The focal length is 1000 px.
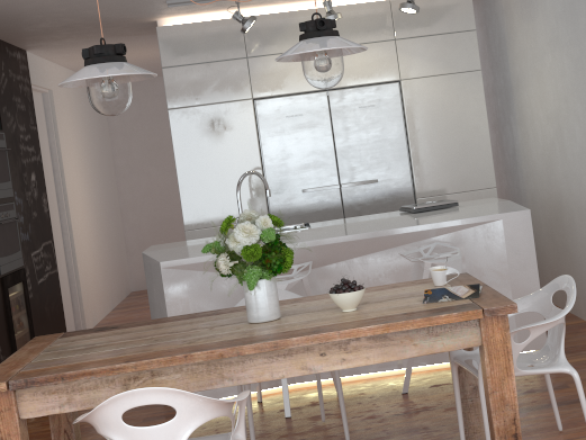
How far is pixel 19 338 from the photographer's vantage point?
280 inches

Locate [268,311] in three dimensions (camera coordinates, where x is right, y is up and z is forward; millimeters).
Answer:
(-93, -352, 3922)

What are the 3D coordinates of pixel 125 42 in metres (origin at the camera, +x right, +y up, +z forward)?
(-1.42, 1.52, 8.63)

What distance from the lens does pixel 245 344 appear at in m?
3.51

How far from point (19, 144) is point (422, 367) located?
371 centimetres

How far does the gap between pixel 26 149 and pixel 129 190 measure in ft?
13.6

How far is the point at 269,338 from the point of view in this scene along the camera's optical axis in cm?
357

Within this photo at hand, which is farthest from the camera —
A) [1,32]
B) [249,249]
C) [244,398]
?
[1,32]

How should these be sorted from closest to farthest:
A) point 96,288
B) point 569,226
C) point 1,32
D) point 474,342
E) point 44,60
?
point 474,342 → point 569,226 → point 1,32 → point 44,60 → point 96,288

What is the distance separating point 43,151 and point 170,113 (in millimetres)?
1951

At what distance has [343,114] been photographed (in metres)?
7.56

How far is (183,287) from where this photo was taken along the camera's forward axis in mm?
5702

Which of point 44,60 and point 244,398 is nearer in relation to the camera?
point 244,398

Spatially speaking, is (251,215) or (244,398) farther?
(251,215)

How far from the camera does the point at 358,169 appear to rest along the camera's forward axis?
7.59 m

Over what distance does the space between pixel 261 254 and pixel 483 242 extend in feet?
7.17

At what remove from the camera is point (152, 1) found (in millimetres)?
6745

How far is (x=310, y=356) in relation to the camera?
11.7ft

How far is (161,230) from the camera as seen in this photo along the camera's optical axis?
40.0ft

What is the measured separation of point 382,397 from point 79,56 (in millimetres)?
5151

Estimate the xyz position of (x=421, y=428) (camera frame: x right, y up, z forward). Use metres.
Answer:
(0.61, -0.99, 4.75)

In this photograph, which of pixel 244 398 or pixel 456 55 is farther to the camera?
pixel 456 55

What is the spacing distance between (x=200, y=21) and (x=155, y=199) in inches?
194
